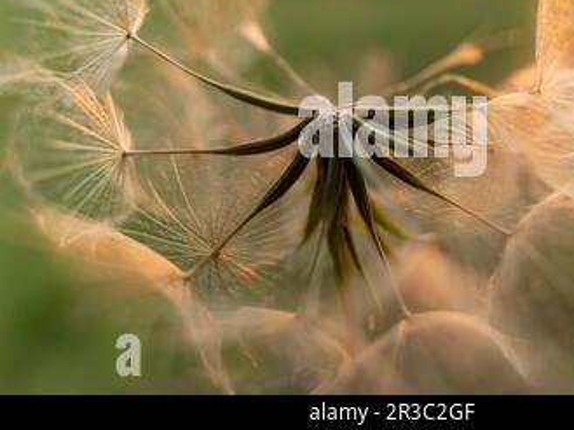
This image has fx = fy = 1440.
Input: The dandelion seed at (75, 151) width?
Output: 2.3 centimeters
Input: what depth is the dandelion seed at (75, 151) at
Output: 22.9 centimeters
